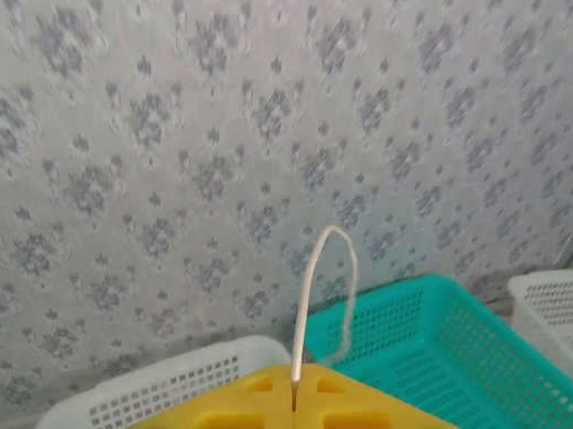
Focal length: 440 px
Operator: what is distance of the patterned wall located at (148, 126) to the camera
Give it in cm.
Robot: roughly 39.0 centimeters
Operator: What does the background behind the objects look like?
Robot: The background is a pale surface covered in a repeating grey-purple floral pattern.
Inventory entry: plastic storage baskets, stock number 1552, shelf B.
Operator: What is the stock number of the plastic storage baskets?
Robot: The stock number of the plastic storage baskets is 1552.
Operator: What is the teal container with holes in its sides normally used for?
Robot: It is normally used for holding, storing or carrying small items.
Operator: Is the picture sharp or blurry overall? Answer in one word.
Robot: Blurry
